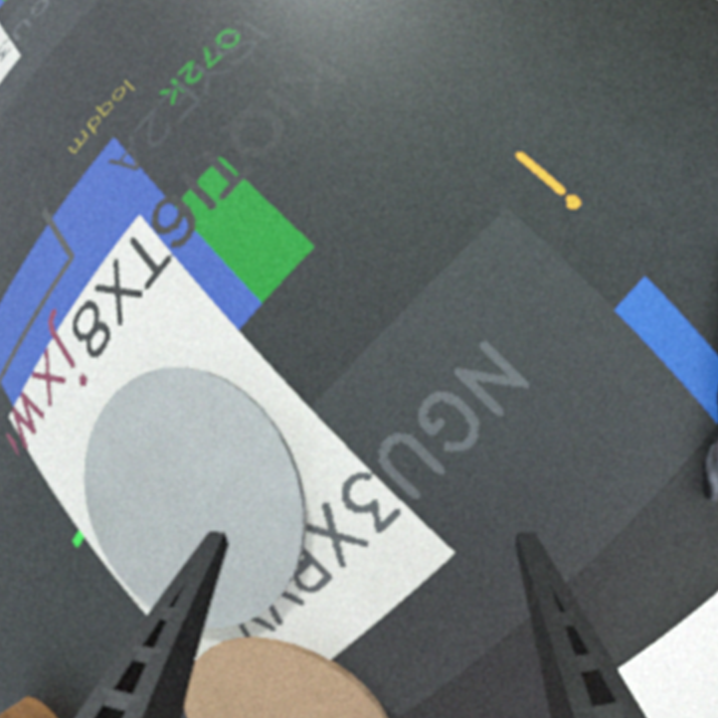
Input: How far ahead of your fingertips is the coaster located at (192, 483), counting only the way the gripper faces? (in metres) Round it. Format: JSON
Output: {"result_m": 0.05}
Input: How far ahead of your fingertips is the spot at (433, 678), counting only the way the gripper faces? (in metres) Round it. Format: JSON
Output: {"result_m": 0.01}
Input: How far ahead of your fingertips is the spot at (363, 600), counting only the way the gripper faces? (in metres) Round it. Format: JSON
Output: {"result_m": 0.03}
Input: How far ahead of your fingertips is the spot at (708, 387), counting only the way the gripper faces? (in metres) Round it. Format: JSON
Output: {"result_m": 0.05}
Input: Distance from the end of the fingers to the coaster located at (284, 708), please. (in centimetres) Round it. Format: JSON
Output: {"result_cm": 11}
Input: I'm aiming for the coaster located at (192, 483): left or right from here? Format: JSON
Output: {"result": "left"}
